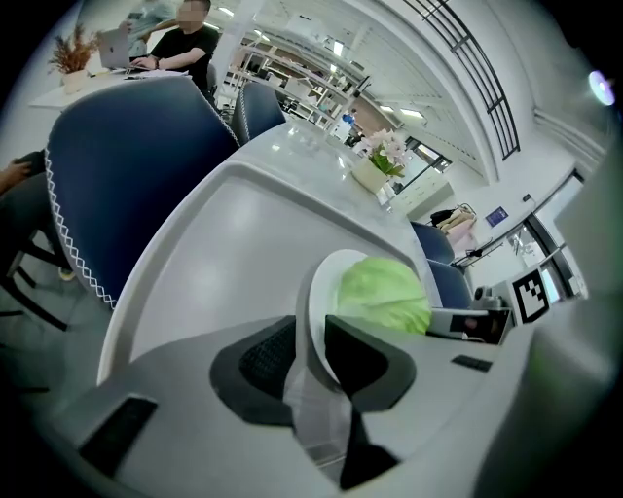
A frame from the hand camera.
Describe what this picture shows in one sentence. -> A fisheye view from a gripper shows its dark fingers at a white plate with a pale green cabbage-like vegetable on it, by a tray on a long table, with chairs, a potted flower and a person using a laptop in the background.
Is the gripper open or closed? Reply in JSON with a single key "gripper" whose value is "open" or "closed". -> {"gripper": "closed"}
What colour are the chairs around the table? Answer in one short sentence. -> The chairs are dark blue.
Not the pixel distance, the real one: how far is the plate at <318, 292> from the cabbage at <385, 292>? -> 6.0 cm
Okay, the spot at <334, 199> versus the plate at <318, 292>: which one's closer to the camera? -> the plate at <318, 292>
